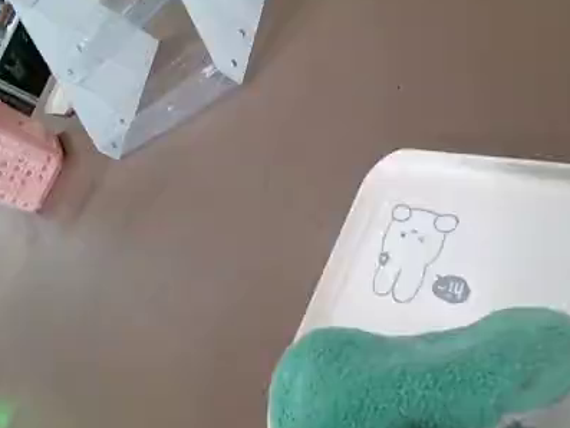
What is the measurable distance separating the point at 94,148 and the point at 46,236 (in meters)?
0.196

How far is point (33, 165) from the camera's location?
1.191 m

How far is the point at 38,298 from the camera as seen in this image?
100.3cm

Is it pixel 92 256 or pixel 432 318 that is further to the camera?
pixel 92 256

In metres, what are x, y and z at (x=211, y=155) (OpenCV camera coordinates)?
(-0.082, -0.066, 0.661)

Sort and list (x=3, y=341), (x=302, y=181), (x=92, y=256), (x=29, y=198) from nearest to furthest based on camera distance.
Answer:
(x=302, y=181) < (x=92, y=256) < (x=3, y=341) < (x=29, y=198)

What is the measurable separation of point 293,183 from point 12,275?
0.938 metres

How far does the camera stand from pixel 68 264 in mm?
941

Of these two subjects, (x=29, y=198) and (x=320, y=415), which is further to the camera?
(x=29, y=198)

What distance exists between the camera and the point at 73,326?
805 mm

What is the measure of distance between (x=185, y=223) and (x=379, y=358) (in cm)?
52.6

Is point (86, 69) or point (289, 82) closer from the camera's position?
point (289, 82)

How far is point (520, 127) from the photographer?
0.323 meters

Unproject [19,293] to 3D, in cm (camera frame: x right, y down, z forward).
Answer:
(-50.6, 15.6, 112.4)

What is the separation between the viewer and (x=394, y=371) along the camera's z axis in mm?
133

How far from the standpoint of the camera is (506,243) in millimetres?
296

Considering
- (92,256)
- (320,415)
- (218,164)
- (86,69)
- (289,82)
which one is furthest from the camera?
(86,69)

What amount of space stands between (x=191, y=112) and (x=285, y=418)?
2.154 ft

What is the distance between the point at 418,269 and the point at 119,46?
0.778m

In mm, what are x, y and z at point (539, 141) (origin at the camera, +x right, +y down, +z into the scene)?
(146, -42, 307)

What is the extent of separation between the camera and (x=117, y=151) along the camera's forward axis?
0.925 m

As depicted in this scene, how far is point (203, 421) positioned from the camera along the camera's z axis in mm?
461
